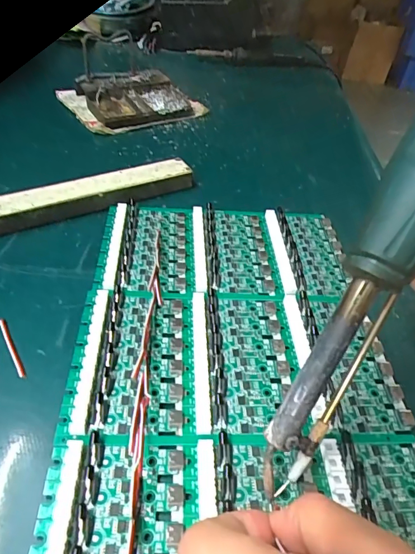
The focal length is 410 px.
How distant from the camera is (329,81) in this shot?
0.658 metres

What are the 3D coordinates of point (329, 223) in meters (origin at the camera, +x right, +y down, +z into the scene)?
(0.105, -0.046, 0.353)

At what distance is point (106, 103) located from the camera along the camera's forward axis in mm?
469

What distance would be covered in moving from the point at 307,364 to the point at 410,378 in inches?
4.18

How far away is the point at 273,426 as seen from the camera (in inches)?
7.09

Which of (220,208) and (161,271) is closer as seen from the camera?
(161,271)

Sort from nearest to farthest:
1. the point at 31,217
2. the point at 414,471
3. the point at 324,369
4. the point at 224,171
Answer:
the point at 324,369 < the point at 414,471 < the point at 31,217 < the point at 224,171

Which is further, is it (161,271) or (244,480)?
(161,271)

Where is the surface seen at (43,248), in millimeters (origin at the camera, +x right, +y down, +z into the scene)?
(-123, -22, 305)

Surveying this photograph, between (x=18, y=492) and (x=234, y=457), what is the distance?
0.102m

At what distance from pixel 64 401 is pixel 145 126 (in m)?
0.338

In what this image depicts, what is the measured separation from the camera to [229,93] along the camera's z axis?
56.1 cm

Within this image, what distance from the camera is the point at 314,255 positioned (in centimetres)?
32.4

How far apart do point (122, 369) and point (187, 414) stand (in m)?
0.046

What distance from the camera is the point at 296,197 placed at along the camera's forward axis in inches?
15.18

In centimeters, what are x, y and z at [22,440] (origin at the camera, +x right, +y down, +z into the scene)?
(-9.3, 8.2, 20.5)

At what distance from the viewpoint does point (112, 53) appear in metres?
0.628

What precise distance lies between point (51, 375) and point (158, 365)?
0.060 meters

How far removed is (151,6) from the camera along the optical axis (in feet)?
2.188

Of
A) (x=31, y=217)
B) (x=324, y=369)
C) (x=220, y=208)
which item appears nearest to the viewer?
(x=324, y=369)

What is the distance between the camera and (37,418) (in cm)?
21.3

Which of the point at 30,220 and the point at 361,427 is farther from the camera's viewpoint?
the point at 30,220

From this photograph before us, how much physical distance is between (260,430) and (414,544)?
82 mm
